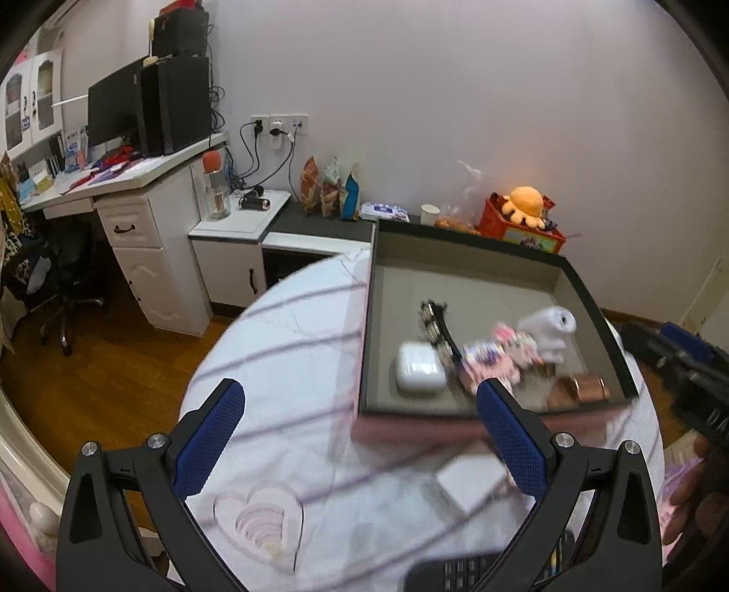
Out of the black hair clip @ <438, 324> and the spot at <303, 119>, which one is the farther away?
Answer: the spot at <303, 119>
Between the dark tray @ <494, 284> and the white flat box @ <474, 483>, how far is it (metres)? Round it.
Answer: 0.26 m
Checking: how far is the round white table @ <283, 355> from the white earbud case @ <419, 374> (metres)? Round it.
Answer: 0.12 m
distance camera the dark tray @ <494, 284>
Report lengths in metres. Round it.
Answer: 0.34 m
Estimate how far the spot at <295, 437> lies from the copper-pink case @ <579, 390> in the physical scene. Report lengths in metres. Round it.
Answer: 0.24 m
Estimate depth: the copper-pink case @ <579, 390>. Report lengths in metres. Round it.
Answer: 0.18 m
